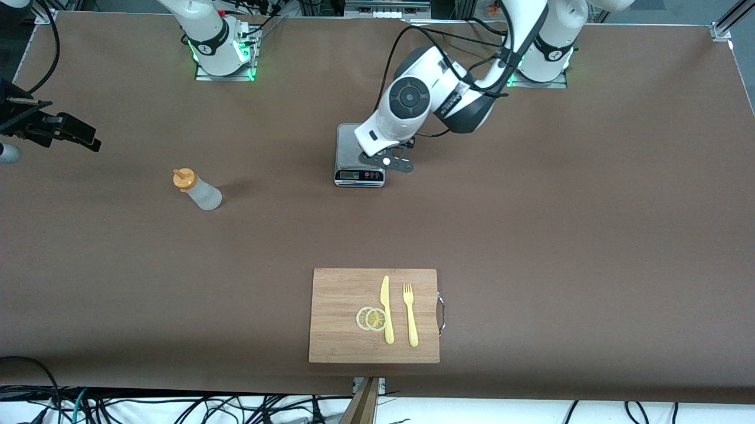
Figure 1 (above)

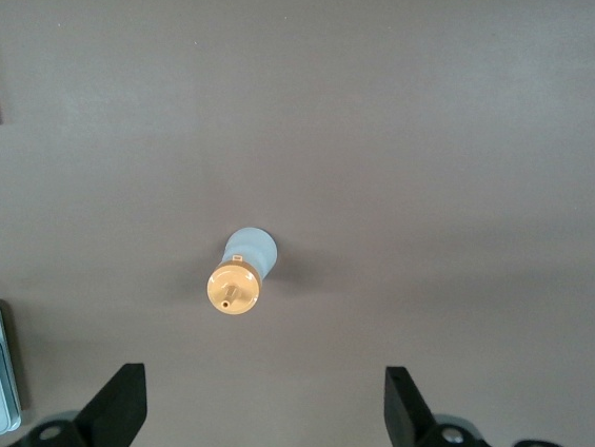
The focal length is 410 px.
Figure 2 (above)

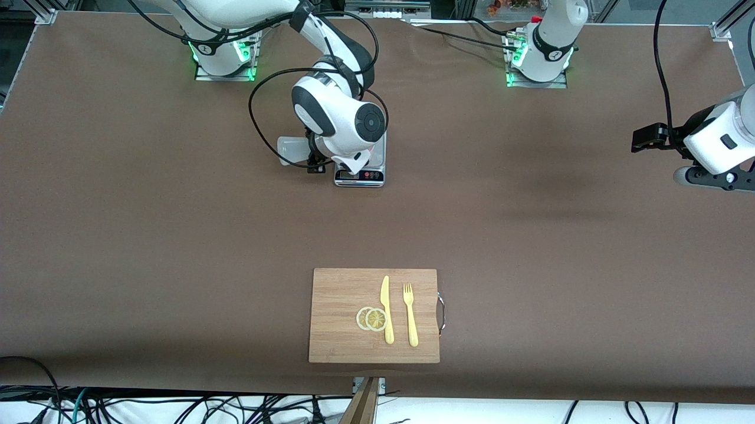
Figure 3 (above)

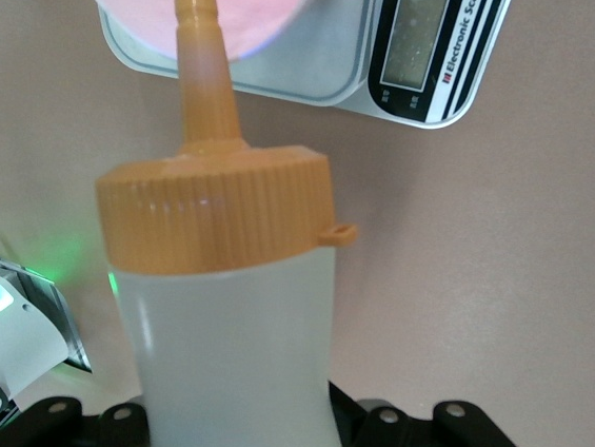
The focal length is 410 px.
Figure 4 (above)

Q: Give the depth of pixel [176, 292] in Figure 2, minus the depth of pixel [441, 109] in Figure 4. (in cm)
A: 38.0 centimeters
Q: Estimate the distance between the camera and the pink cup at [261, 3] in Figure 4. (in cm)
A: ~16.8 centimeters
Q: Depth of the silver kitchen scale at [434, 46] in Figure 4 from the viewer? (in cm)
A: ~18.5 centimeters
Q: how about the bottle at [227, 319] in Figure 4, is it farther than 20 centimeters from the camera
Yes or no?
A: no
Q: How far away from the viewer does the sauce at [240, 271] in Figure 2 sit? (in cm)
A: ~40.9 centimeters
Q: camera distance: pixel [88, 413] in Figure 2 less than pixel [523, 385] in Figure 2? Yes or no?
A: yes
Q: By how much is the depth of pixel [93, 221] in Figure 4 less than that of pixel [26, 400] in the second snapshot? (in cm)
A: 22.3 centimeters
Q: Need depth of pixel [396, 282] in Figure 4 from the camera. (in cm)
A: ~29.6 centimeters
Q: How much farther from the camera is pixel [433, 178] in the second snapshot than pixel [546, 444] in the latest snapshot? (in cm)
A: 21.2 centimeters
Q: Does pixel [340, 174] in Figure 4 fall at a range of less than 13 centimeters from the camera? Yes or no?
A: no
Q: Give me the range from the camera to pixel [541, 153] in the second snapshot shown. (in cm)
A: ~53.7 centimeters
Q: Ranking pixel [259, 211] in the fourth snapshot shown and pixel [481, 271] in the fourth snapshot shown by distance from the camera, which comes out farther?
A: pixel [481, 271] in the fourth snapshot shown
